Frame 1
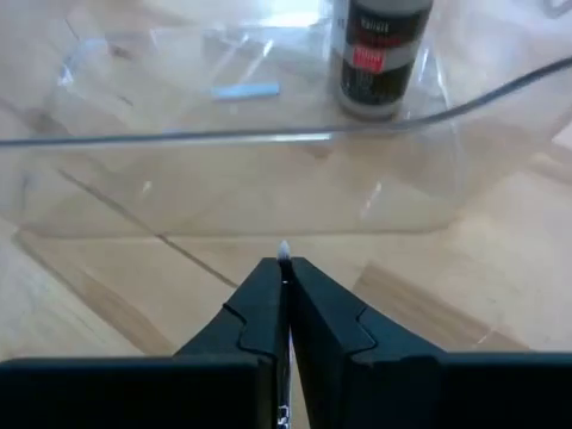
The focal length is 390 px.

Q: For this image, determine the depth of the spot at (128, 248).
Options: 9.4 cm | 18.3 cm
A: 18.3 cm
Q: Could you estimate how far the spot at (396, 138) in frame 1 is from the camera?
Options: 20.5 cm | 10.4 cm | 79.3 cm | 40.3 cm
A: 20.5 cm
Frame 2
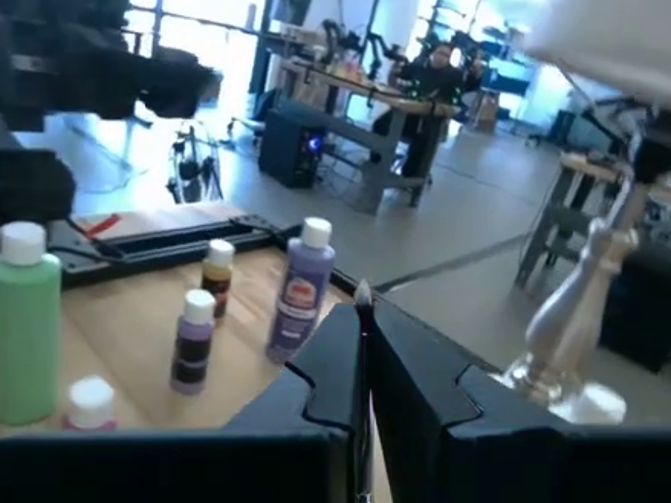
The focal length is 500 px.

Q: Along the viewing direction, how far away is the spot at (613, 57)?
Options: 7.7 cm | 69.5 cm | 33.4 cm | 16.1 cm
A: 33.4 cm
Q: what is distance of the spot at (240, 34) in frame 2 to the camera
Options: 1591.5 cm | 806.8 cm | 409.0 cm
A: 409.0 cm
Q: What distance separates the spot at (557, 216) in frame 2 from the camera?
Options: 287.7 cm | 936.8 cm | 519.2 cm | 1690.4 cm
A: 287.7 cm
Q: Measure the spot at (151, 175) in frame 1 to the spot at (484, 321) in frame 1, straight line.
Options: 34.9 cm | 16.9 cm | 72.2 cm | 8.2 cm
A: 16.9 cm
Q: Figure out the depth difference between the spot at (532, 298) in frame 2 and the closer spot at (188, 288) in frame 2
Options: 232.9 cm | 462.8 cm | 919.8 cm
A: 232.9 cm
